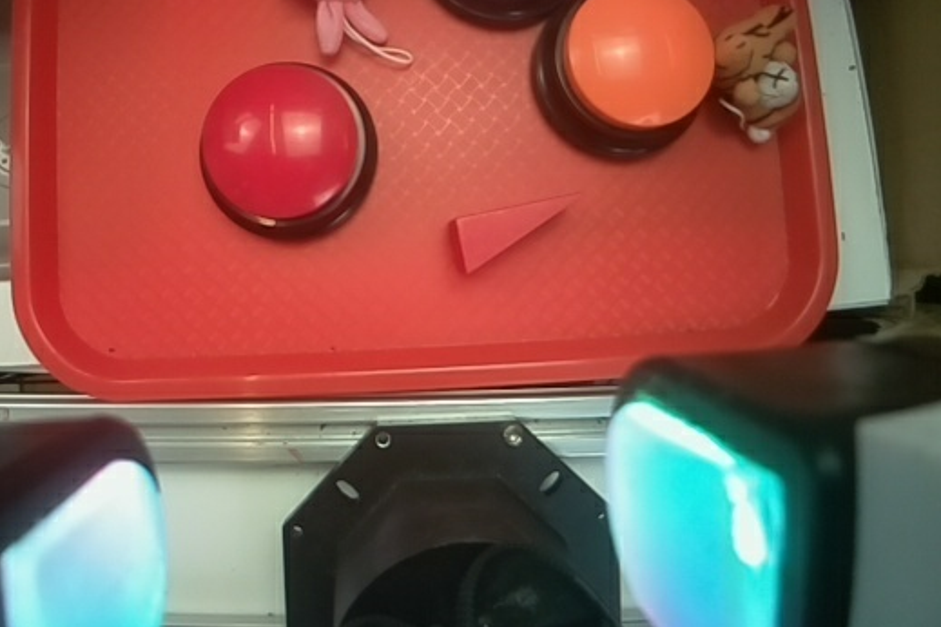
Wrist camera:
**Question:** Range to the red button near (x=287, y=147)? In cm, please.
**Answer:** 27.1 cm

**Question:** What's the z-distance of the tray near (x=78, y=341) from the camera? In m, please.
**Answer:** 0.292 m

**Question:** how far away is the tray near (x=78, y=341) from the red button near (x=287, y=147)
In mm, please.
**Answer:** 144 mm

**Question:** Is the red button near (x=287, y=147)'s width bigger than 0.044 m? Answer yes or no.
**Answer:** Yes

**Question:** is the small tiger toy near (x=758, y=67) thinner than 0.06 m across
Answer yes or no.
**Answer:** Yes

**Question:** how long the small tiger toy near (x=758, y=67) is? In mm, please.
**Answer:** 64 mm

